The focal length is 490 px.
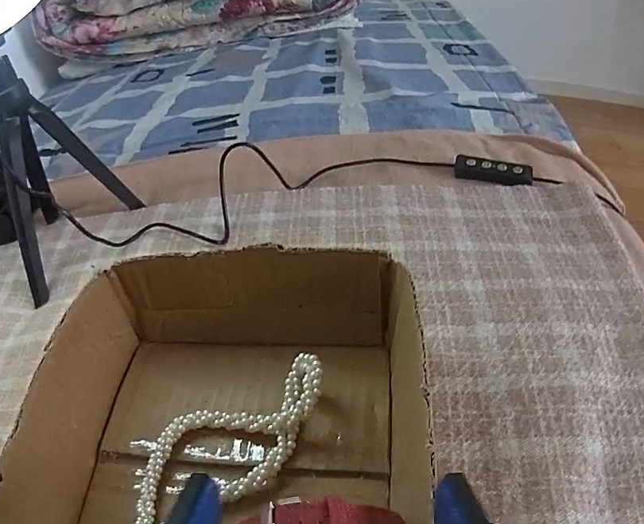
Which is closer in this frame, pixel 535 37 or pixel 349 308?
pixel 349 308

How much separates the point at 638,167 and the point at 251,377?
123.5cm

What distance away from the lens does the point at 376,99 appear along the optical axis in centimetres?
61.3

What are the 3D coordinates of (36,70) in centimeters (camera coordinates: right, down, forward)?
(-67.2, -49.6, 97.5)

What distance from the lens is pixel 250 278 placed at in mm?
256

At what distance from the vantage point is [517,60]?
1.394 m

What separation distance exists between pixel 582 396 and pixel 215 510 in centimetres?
20.7

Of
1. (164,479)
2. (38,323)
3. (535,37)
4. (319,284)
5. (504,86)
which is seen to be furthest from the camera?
(535,37)

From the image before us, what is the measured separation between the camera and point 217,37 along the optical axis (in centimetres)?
97.3

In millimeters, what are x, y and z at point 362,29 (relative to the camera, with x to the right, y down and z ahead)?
(84, -501, 962)

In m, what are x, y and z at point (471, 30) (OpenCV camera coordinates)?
(0.314, -0.514, 0.944)

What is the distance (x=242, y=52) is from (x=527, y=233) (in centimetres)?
73.8

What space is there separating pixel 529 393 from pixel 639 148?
129.1 cm

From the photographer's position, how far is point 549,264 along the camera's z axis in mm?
312

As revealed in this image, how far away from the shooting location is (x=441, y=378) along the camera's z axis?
0.816ft

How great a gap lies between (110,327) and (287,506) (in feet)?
0.530

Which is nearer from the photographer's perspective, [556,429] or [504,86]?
[556,429]

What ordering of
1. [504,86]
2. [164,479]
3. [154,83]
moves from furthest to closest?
[154,83]
[504,86]
[164,479]

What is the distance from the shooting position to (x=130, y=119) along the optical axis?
0.671 metres

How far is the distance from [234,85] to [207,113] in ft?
0.394

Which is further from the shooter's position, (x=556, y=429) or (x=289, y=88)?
(x=289, y=88)

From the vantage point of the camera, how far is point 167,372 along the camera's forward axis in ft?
0.868

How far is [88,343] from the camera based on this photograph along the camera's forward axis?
0.236m
